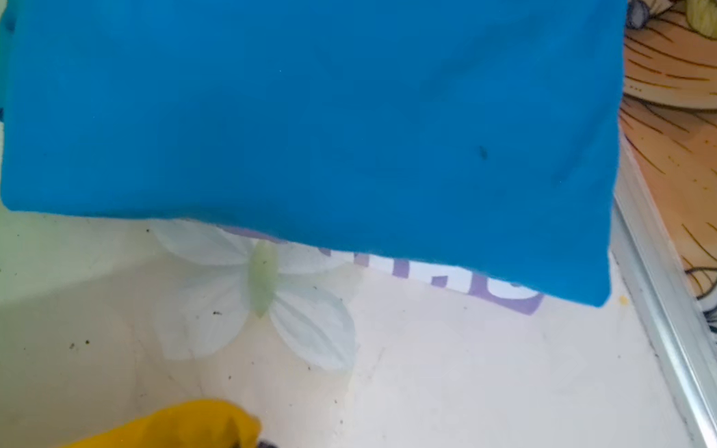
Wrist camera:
- the blue t-shirt seen at (319, 8) z-depth: 17.7 centimeters
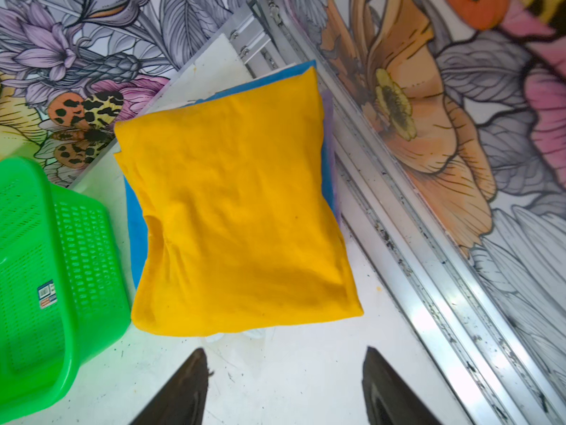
- the spot at pixel (397, 327) z-depth: 22.5 centimeters
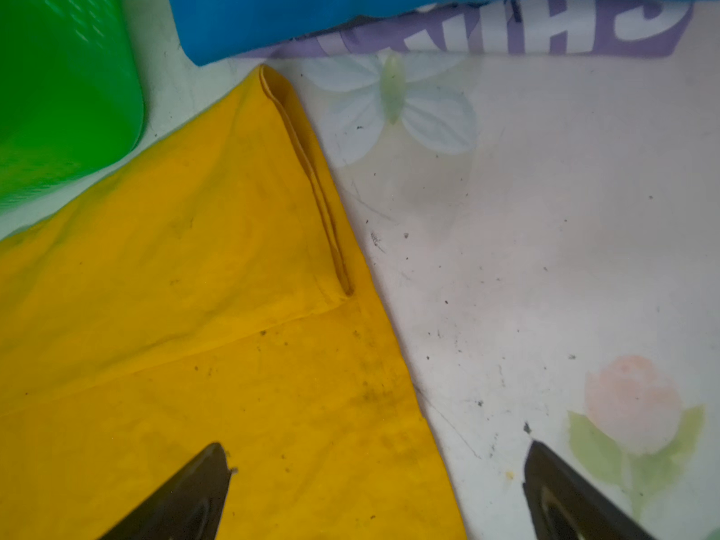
- the bottom hem seen at (321, 200) z-depth: 17.2 centimeters
